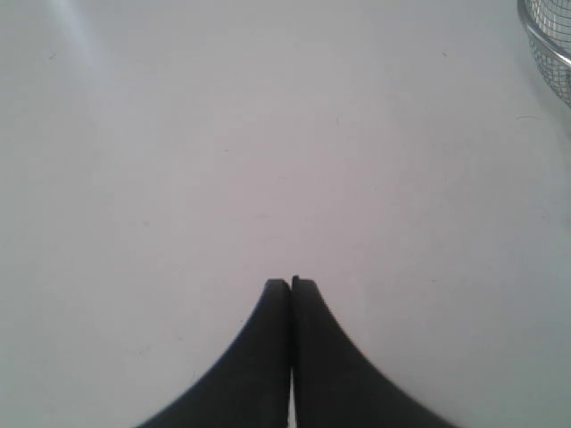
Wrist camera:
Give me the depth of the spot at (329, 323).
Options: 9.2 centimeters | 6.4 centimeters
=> 9.2 centimeters
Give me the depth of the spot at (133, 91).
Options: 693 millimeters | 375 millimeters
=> 375 millimeters
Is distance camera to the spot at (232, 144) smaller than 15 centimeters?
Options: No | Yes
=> No
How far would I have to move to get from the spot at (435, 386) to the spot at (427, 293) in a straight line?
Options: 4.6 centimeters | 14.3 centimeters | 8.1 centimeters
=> 4.6 centimeters
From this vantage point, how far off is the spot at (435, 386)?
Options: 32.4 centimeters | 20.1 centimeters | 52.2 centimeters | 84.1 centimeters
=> 20.1 centimeters
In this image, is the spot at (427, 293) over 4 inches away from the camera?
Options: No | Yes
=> Yes
